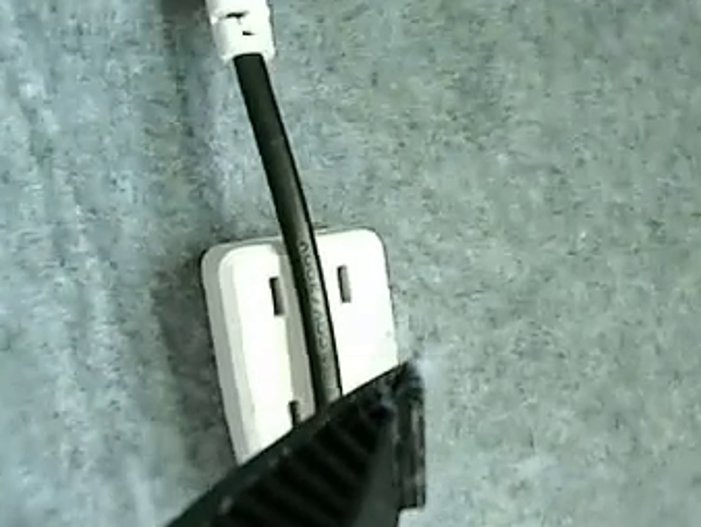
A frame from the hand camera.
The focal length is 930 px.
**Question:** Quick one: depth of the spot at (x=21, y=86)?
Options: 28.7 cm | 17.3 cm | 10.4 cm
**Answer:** 17.3 cm

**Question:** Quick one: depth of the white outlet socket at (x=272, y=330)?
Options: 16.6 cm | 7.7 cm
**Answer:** 16.6 cm

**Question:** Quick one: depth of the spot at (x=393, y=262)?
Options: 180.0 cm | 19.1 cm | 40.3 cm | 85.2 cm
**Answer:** 19.1 cm

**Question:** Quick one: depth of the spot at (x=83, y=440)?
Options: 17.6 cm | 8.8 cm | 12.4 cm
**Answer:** 17.6 cm

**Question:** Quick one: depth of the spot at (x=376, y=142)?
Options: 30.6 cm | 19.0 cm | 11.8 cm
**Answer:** 19.0 cm

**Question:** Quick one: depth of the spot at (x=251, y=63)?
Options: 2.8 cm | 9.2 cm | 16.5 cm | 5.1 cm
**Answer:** 16.5 cm

